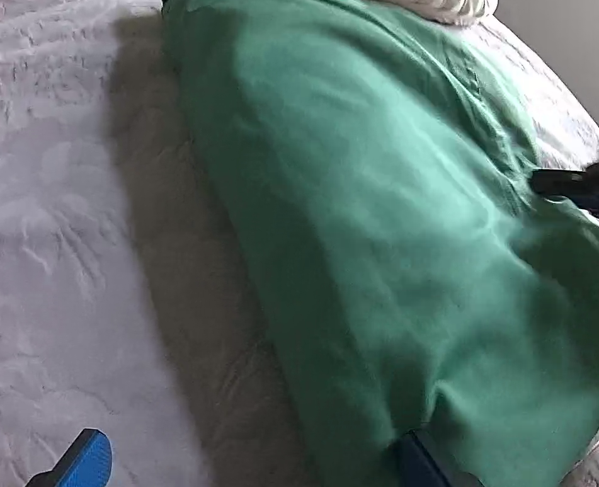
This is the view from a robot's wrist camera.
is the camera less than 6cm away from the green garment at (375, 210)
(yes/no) No
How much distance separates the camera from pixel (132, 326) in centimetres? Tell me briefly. Roughly 15.4cm.
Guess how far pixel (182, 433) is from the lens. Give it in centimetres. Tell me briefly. Looks like 13.7cm.
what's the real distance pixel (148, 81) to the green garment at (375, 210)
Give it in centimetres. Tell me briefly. Best guess: 17.4cm.
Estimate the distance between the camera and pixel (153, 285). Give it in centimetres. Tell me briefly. Approximately 16.6cm.
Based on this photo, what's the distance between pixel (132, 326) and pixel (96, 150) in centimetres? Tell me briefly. Straight line: 10.4cm.
